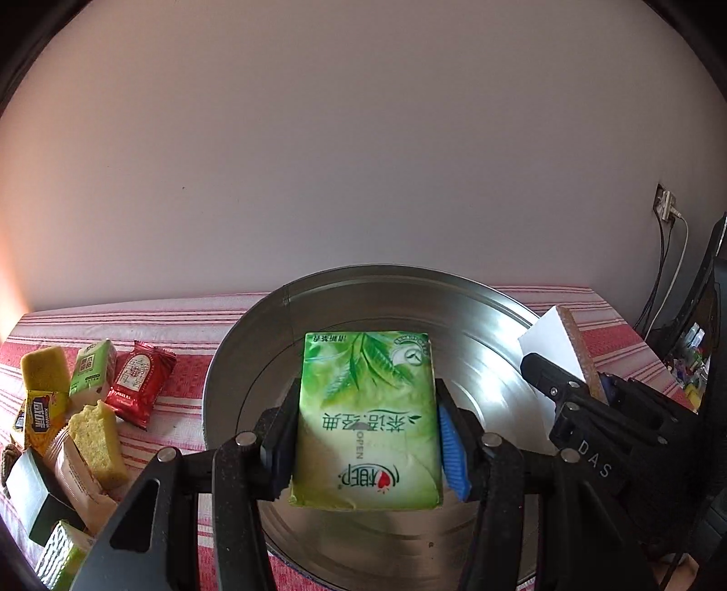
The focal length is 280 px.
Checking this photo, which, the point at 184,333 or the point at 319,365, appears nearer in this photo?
the point at 319,365

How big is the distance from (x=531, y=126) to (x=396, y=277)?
10.47 inches

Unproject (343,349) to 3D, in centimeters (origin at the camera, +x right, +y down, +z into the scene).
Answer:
(-0.8, 1.4, 10.3)

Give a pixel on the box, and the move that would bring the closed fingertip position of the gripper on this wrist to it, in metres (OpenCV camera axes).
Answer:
(551,339), offset (0.107, -0.019, 0.003)

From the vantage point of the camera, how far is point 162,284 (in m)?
0.295

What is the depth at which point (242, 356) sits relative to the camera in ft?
0.623

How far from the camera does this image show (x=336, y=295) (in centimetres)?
25.4

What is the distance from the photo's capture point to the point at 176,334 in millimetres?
250

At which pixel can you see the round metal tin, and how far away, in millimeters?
(254, 336), 203 millimeters

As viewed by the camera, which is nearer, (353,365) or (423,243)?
(353,365)

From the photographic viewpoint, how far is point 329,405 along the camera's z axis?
92 millimetres

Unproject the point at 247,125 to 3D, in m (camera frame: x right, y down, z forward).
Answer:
(-0.116, -0.184, 0.213)

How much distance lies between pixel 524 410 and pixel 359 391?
0.573 feet

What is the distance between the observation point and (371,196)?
0.284 m

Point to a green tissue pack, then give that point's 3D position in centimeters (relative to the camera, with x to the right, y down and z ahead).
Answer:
(367, 418), at (0.1, 3.5, 8.9)

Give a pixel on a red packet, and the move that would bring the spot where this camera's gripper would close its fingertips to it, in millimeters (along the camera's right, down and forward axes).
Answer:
(139, 384), offset (-185, 25, 38)

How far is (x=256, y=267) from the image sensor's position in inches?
12.25

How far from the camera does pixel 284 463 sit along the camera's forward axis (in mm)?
73

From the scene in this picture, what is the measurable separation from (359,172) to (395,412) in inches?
9.89

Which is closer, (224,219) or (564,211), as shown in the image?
(224,219)

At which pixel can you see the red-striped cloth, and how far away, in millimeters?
(182,382), 205 millimeters

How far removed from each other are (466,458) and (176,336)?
293mm
